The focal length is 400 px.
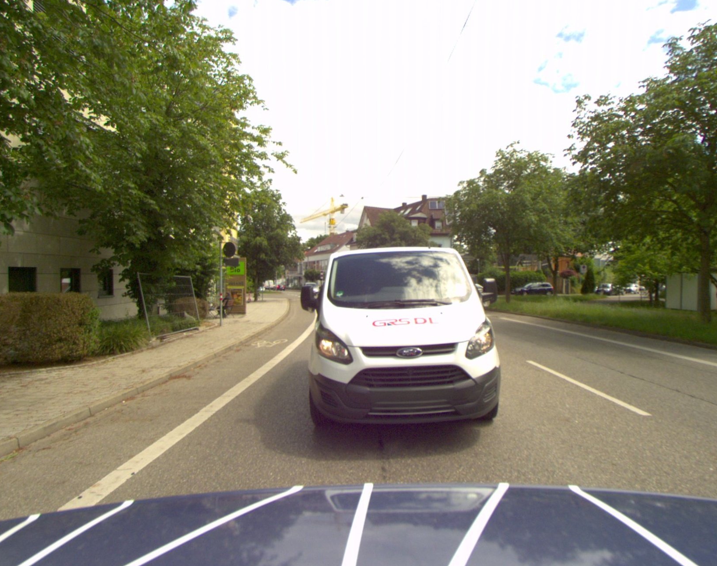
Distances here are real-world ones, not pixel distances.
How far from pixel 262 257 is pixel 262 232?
7.35ft

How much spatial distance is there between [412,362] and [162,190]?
10.7m

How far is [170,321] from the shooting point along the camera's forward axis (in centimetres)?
1419

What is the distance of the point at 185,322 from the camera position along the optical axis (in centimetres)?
1474

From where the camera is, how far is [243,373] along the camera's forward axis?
26.1 ft

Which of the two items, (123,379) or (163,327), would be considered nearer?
(123,379)

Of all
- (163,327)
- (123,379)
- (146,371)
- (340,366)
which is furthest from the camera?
(163,327)

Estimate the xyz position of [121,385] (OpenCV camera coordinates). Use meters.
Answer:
(-4.22, 1.82, 7.23)

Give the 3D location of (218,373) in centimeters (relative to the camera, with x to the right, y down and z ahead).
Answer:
(-283, 183, 813)

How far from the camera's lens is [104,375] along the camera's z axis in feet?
26.4

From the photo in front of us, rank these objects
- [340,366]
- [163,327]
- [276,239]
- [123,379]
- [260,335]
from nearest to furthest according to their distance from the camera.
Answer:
[340,366] < [123,379] < [163,327] < [260,335] < [276,239]

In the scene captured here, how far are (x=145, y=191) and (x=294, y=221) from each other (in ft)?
83.7

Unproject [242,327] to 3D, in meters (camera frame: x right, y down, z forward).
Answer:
(-4.56, 1.75, 15.83)

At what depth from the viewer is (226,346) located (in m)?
11.2

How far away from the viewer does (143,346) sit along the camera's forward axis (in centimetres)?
1006

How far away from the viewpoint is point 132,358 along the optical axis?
31.6ft

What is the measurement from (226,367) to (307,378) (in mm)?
5417

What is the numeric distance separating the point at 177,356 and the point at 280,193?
88.8 feet

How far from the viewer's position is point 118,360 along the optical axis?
9.49 meters

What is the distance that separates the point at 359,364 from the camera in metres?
3.44

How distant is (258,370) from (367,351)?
5154mm

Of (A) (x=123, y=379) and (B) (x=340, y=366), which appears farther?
(A) (x=123, y=379)
